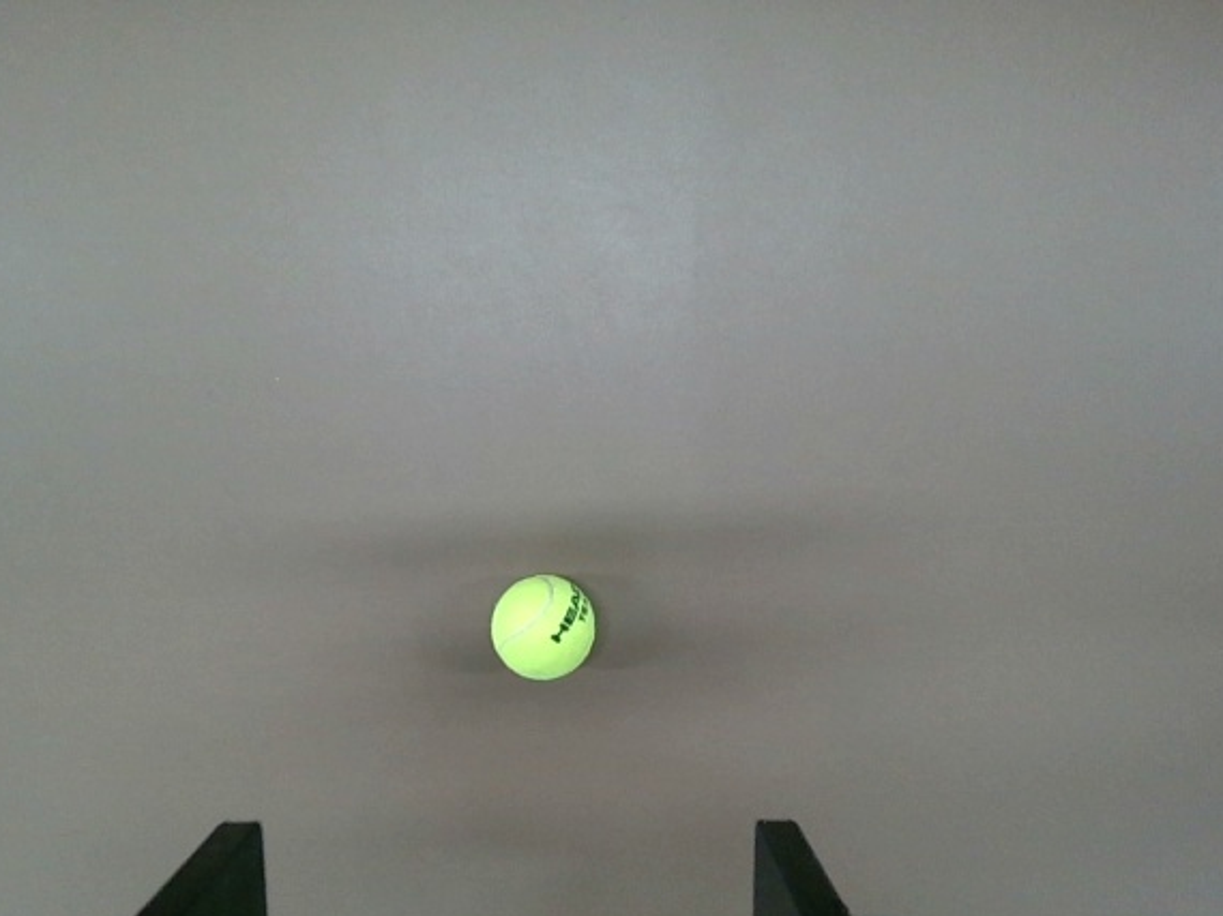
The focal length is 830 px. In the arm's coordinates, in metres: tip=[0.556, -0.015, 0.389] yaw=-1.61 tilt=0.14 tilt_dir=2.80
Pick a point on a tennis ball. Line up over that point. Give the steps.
Tennis ball: pixel (543, 629)
Where the gripper would land: (573, 486)
Error right in the image ≈ -0.015 m
Error up in the image ≈ -0.068 m
Image right, in the arm's axes = (cos(yaw), sin(yaw)) = (cos(-1.61), sin(-1.61)) = (-0.039, -0.999)
Image up, in the arm's axes = (-sin(yaw), cos(yaw)) = (0.999, -0.039)
Move = error right × image right + error up × image up = -0.015 × (-0.039, -0.999) + (-0.068) × (0.999, -0.039) = (-0.067, 0.018) m
Target = tip + move = (0.556, -0.015) + (-0.067, 0.018) = (0.489, 0.003) m
Length of the move = √((-0.067)² + 0.018²) = 0.069 m
Lined up before moving (within 0.02 m)? 0.069 ≥ 0.02, so no
